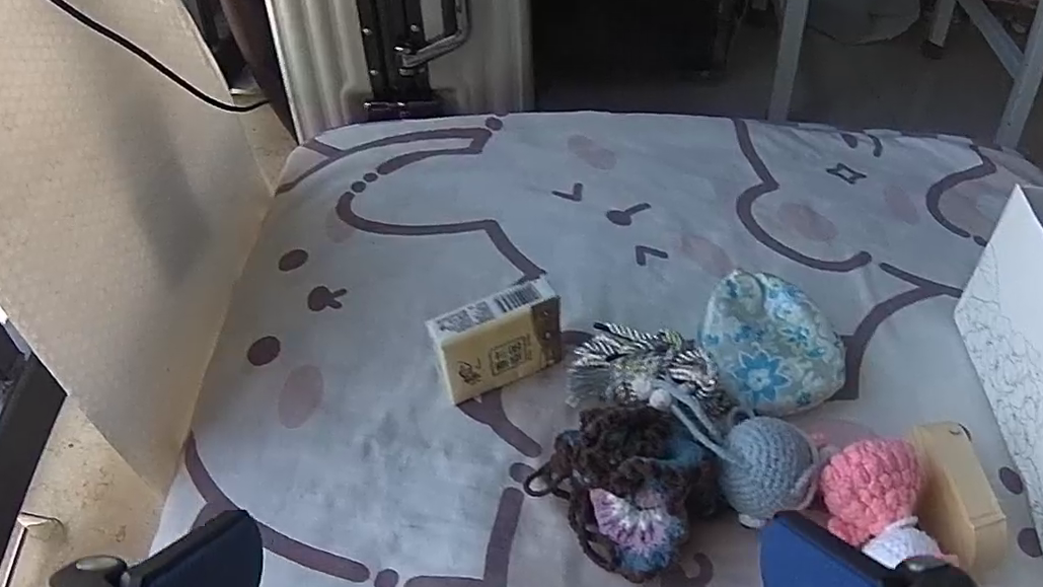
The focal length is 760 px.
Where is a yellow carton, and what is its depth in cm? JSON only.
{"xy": [499, 348], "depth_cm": 42.9}
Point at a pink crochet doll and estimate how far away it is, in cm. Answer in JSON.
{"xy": [879, 495], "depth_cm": 33.7}
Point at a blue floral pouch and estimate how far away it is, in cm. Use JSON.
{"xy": [767, 343], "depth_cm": 43.1}
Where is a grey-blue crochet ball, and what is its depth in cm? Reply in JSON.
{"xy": [767, 464], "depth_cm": 34.9}
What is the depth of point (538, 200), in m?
0.571
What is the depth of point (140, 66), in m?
0.445
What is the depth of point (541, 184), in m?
0.583
